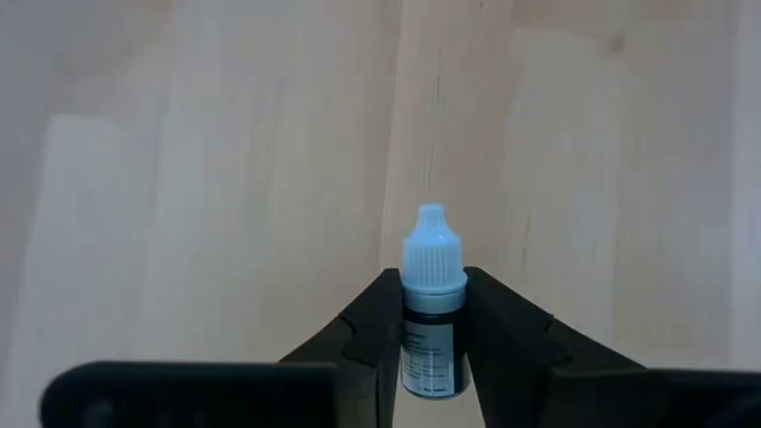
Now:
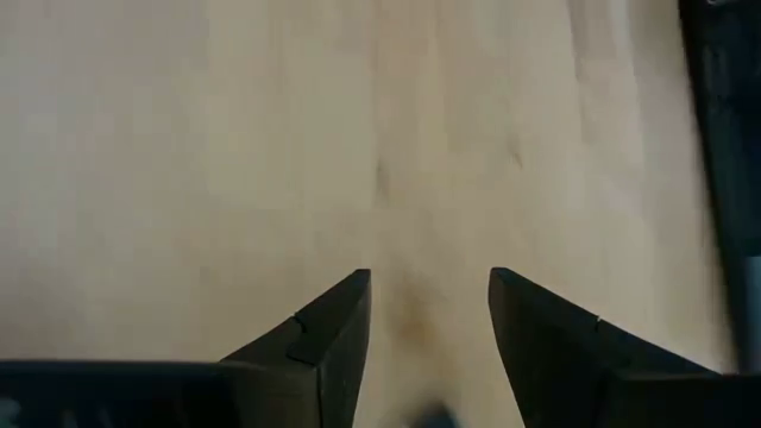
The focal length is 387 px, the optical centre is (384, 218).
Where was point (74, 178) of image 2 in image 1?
out of view
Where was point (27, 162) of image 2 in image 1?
out of view
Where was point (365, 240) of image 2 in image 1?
out of view
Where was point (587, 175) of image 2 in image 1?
out of view
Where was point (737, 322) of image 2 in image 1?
out of view
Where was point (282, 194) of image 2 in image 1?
out of view
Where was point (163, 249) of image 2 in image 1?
out of view
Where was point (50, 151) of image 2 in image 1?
out of view
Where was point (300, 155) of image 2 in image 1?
out of view
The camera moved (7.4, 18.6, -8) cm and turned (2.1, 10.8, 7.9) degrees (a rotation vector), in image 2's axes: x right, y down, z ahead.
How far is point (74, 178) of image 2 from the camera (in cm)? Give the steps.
Same point in image 1: out of view, so can't triangulate
Depth by eye ~ 20.2 cm
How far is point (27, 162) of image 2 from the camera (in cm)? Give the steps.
Same point in image 1: out of view, so can't triangulate
Depth by eye ~ 19.9 cm
